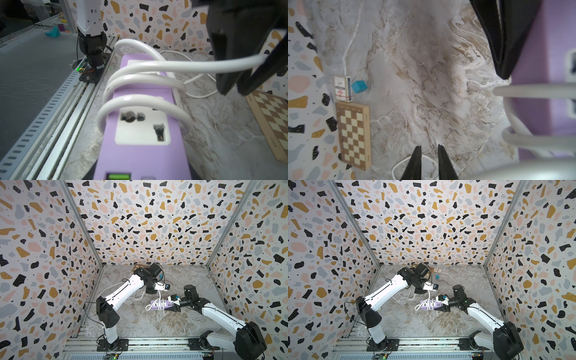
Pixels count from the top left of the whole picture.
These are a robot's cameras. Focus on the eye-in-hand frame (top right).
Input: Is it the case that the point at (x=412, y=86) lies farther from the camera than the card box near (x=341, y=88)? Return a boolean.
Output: false
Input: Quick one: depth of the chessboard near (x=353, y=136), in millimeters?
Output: The depth is 366 mm.
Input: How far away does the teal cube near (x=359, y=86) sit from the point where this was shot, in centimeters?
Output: The depth is 32.6 cm.
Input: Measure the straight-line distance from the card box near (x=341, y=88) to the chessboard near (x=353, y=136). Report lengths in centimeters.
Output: Around 16.6 cm, point to point.
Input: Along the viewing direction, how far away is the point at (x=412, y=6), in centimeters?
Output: The camera is 27.0 cm from the point at (x=412, y=6).
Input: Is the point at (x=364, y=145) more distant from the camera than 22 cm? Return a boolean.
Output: true
